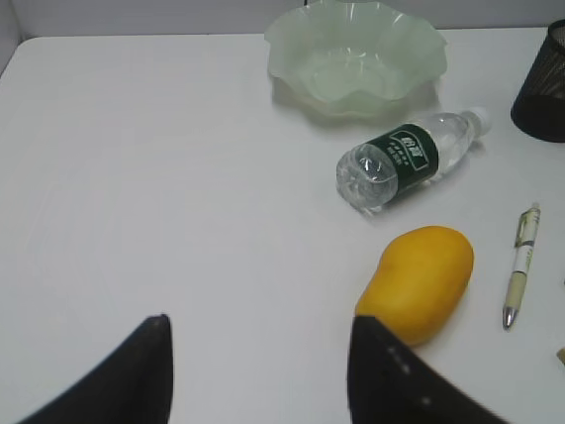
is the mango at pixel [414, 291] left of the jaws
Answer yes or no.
no
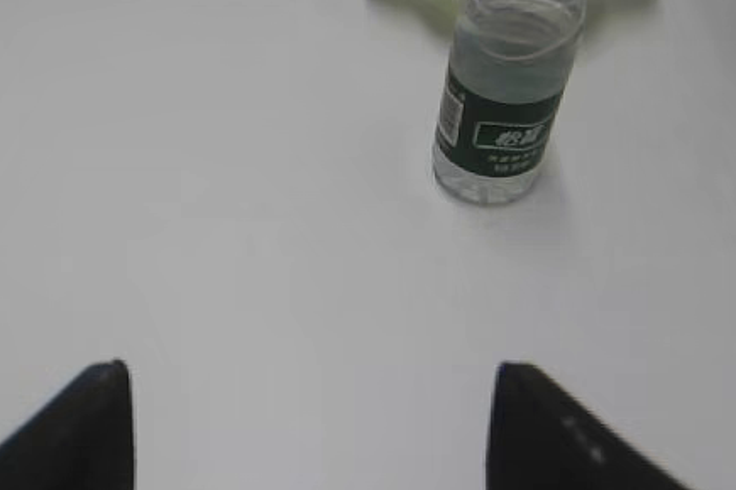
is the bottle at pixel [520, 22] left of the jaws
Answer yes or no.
no
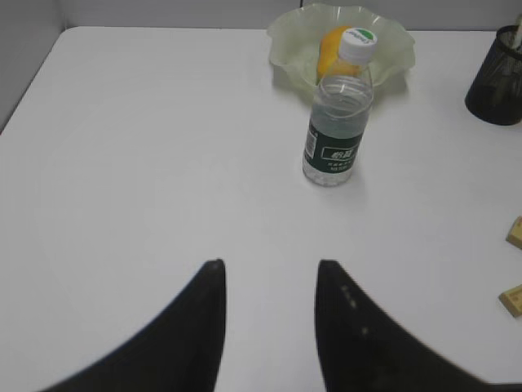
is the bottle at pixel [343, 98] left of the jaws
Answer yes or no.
no
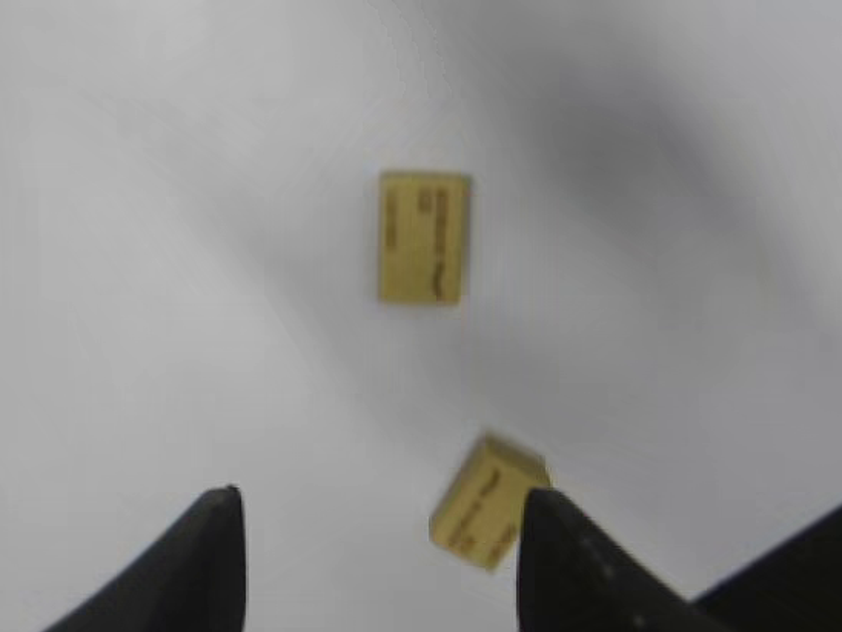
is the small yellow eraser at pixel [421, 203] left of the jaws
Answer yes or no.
no
